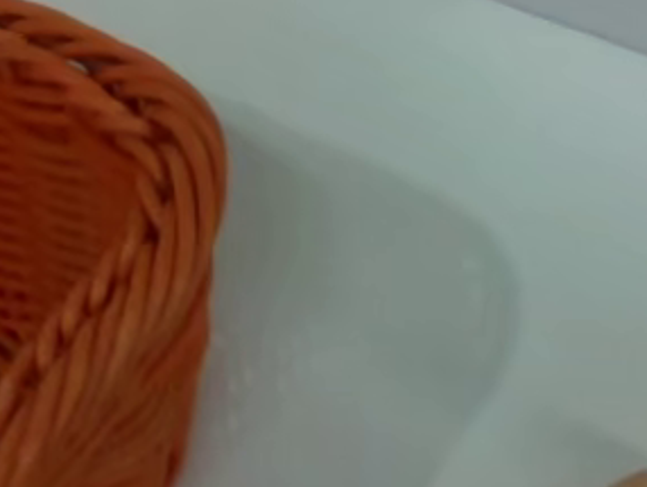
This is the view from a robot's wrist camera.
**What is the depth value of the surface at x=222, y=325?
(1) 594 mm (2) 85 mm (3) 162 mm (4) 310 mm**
(4) 310 mm

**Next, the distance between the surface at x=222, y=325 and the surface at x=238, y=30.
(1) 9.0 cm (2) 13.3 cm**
(1) 9.0 cm

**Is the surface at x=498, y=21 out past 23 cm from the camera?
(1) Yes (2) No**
(1) Yes

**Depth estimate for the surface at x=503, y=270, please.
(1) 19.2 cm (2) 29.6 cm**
(2) 29.6 cm

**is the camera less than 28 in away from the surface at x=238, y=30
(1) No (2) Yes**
(2) Yes

